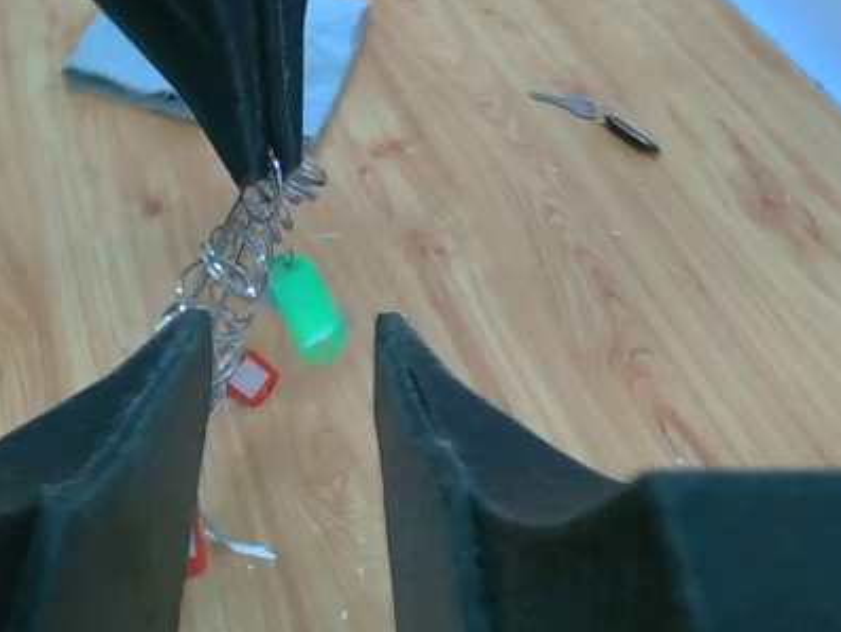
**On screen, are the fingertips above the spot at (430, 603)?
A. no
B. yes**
B

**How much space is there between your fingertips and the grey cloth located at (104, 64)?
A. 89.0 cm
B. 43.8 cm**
B

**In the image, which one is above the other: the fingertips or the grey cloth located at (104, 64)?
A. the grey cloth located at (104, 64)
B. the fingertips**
A

